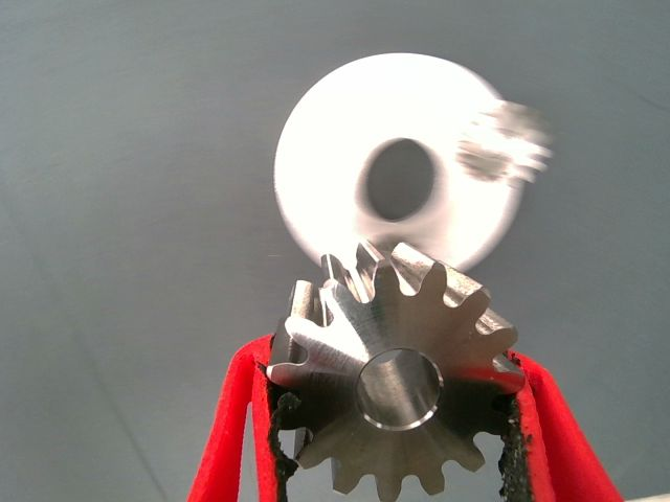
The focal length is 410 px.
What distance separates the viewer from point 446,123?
9.11 inches

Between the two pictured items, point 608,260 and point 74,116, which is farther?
point 608,260

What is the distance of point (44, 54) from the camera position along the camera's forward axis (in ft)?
0.71

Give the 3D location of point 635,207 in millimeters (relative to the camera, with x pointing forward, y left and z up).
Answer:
(260, -189, 31)

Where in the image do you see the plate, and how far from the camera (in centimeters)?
(326, 145), 23.5 centimeters

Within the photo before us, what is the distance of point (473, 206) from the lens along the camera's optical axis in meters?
0.25

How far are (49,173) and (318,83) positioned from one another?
16.6cm

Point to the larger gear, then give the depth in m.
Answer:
(403, 377), 0.083 m

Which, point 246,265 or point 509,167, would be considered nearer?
point 509,167

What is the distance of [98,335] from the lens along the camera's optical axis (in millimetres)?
277

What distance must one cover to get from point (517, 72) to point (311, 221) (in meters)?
0.15

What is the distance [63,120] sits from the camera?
0.749ft

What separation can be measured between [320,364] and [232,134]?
0.20 m

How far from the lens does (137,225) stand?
0.25 metres

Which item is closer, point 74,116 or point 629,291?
point 74,116

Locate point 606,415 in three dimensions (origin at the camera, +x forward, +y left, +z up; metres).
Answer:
(0.319, -0.209, -0.126)

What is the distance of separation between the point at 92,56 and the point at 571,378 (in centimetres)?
37.7

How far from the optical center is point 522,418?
0.07 metres

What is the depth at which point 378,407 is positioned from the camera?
0.260 feet
